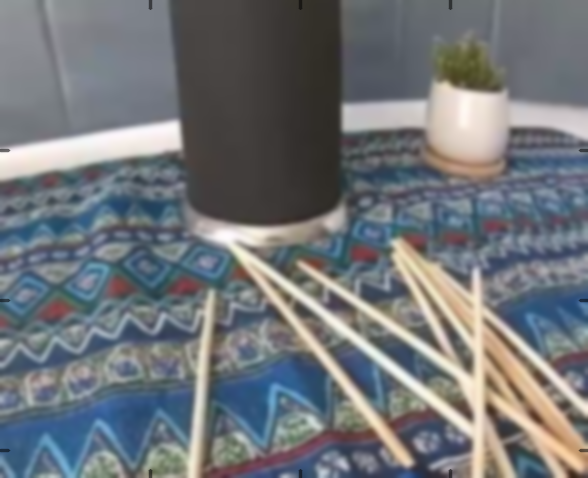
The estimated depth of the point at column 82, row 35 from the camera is 21.0 inches.
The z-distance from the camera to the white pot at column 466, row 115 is 18.3 inches.
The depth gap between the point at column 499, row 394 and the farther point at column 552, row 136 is 16.1 inches.
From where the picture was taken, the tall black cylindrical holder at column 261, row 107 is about 12.5 inches away.
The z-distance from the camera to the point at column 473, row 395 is 8.4 inches.
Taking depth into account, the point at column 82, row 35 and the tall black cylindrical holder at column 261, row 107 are 12.8 inches apart.
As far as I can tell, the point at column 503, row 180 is 19.1 inches from the camera.
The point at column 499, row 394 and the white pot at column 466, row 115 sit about 11.8 inches from each other.
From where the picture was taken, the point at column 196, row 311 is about 10.9 inches away.
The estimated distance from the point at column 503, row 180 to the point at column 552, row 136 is 8.5 inches.
